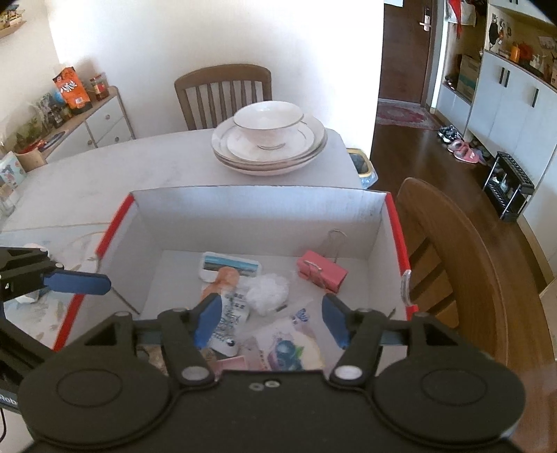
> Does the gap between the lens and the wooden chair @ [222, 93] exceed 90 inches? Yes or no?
no
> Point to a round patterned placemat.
I don't see the round patterned placemat anywhere in the frame.
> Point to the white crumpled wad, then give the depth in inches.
[269, 289], 10.4 inches
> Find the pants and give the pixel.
No pants in view, so I can't say.
